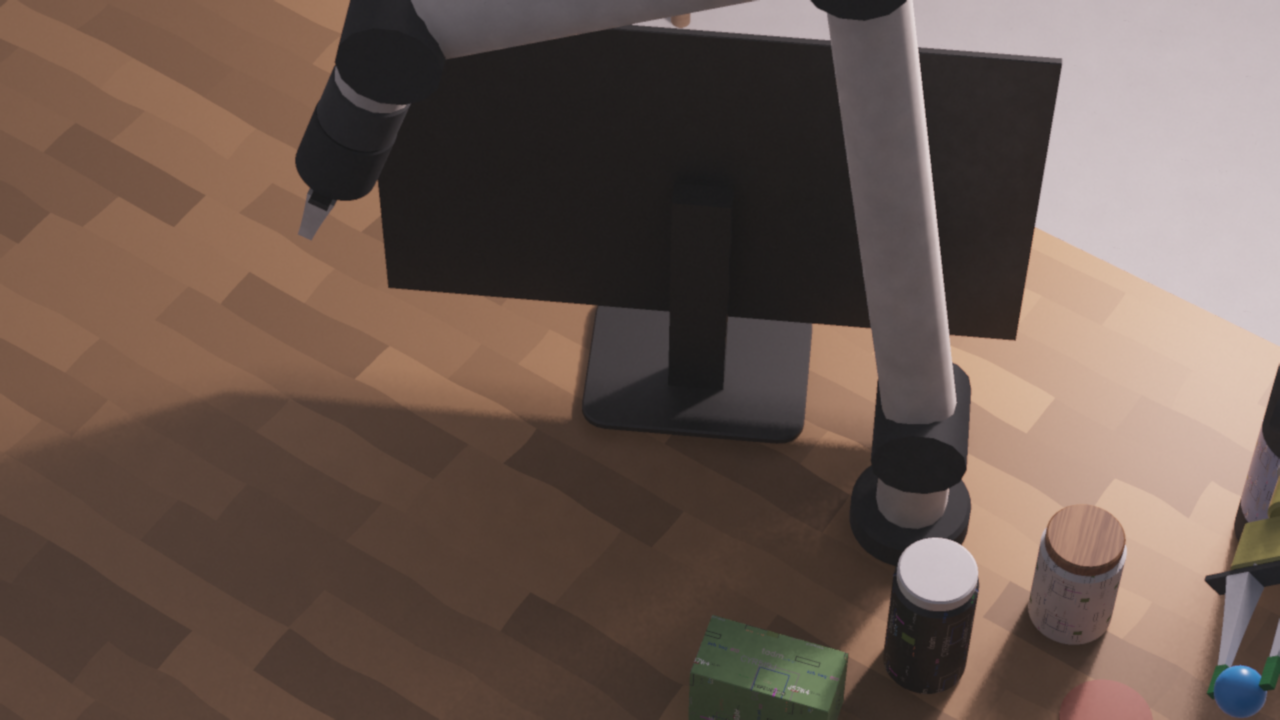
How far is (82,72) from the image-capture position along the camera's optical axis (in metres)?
3.147

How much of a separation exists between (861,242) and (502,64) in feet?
1.224

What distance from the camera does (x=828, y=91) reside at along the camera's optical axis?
255.9 centimetres

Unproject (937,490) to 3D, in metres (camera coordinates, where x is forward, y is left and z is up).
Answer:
(2.655, -0.273, -0.120)

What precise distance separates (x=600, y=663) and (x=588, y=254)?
15.43 inches

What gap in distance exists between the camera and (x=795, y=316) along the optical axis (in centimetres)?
280.5

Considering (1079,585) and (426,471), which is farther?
(426,471)

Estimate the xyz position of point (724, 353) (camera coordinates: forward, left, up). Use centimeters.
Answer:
(281.9, -8.2, 0.6)

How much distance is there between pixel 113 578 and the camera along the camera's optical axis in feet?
8.962

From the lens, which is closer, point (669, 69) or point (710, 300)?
point (669, 69)

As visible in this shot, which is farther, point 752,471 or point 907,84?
point 752,471

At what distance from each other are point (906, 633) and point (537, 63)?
0.605 metres

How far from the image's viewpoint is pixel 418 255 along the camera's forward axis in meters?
2.793

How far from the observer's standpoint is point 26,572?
8.975 feet

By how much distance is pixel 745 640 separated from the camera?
259.5cm

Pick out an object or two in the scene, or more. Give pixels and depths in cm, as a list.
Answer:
- box (764, 676): 257.1 cm
- jar (1077, 574): 260.2 cm

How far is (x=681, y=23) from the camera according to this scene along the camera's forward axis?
13.581 ft

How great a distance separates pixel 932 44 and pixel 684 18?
35.5 cm
